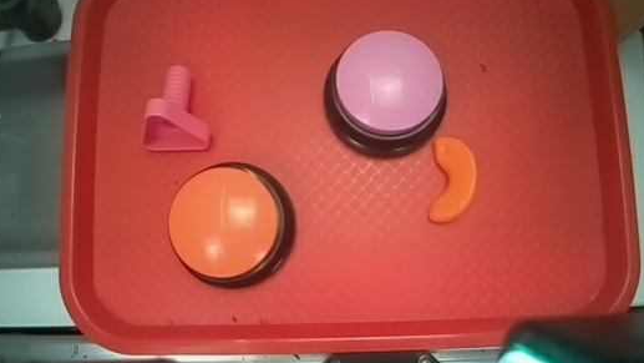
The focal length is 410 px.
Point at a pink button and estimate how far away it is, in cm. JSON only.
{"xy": [386, 87], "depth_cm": 26.4}
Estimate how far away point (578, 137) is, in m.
0.303
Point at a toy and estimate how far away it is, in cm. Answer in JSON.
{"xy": [176, 119], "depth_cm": 26.3}
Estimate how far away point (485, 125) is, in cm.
30.1
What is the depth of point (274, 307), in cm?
28.7
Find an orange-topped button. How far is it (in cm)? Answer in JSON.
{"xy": [226, 223], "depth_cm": 25.5}
